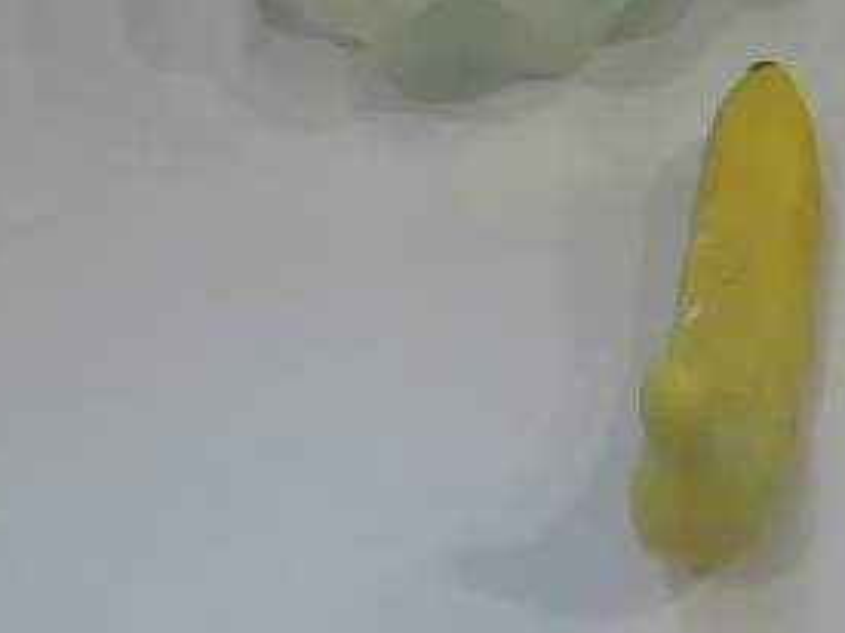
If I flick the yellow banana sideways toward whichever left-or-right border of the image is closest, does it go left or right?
right
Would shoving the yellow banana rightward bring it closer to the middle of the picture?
no
